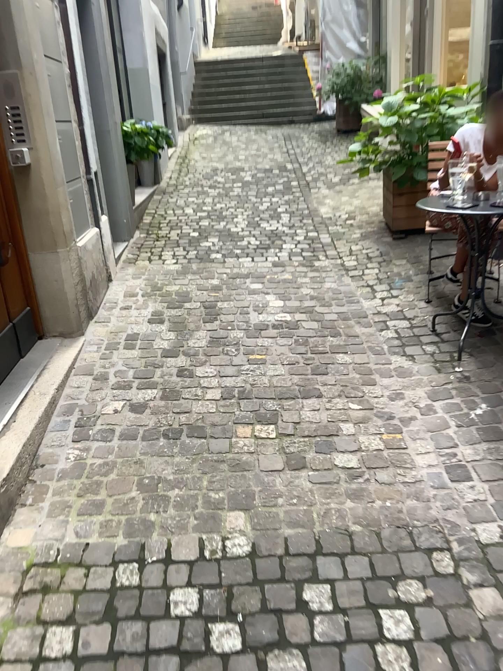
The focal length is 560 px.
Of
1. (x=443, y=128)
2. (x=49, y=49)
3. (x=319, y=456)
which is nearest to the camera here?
(x=319, y=456)

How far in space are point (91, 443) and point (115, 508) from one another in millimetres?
407

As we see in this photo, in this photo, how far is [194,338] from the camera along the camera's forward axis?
3078mm

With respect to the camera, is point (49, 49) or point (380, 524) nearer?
point (380, 524)

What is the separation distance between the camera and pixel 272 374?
2.73 meters

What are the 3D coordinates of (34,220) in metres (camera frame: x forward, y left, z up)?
(2.85, 1.10, 0.55)

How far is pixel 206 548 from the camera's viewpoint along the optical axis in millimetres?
1791

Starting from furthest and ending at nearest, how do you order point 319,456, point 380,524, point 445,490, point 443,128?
point 443,128
point 319,456
point 445,490
point 380,524

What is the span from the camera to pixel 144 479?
2084 mm

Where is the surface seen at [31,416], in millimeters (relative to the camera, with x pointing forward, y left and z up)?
(2283, 891, -360)

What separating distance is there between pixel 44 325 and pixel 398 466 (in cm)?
193

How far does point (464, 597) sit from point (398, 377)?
3.92 feet

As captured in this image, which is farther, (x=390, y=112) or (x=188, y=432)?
(x=390, y=112)

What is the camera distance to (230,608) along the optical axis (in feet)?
5.25

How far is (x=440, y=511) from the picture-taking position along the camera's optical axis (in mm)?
1920

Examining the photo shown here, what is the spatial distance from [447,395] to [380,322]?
0.79 meters

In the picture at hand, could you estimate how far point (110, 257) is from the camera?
13.3 feet

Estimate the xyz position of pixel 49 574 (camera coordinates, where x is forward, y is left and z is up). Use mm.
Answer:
(1709, 611, -749)

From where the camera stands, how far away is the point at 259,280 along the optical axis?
384 cm

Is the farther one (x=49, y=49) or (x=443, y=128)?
(x=443, y=128)

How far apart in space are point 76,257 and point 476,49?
3296mm

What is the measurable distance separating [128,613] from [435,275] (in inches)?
113

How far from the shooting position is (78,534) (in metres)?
1.84
